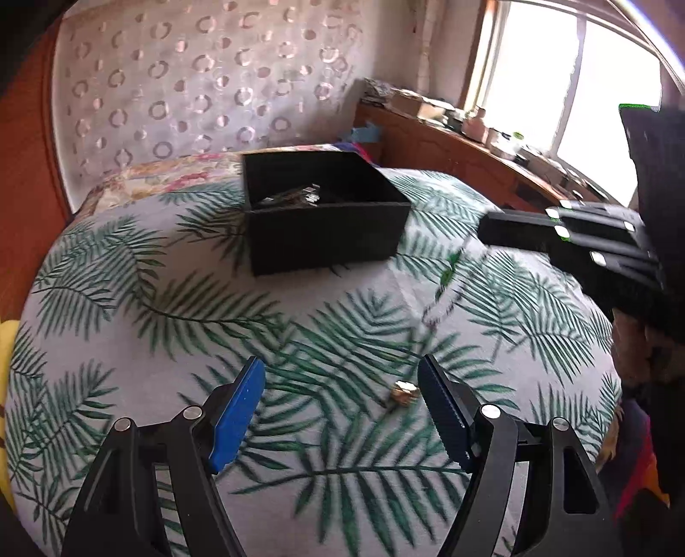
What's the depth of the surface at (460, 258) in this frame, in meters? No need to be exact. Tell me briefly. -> 0.25 m or so.
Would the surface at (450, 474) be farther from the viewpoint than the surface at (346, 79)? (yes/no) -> no
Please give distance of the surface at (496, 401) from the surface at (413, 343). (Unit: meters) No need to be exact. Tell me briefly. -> 0.07 m or so.
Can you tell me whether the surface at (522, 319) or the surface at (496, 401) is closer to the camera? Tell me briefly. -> That would be the surface at (496, 401).
